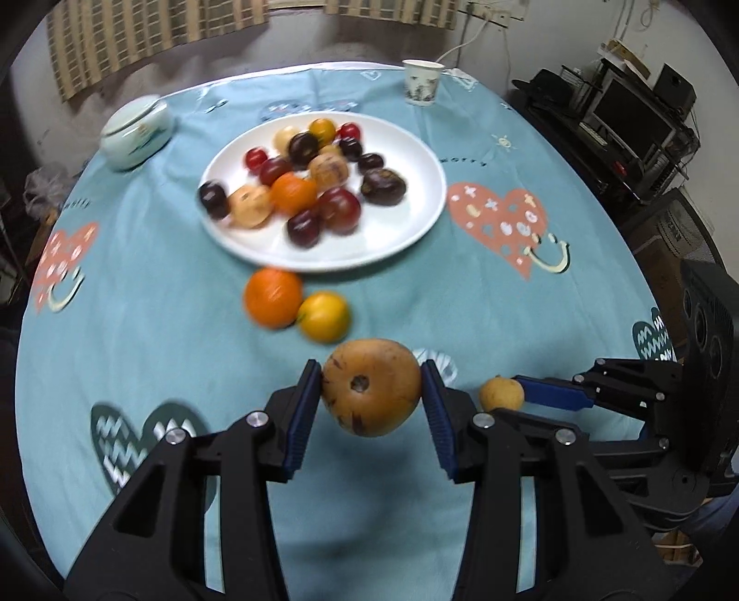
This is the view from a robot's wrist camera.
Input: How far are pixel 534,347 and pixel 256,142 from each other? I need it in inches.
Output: Approximately 15.0 in
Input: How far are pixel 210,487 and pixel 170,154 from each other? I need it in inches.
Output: Approximately 16.5 in
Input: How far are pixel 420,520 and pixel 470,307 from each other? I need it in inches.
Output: Approximately 7.1 in
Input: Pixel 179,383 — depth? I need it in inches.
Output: Approximately 7.0 in
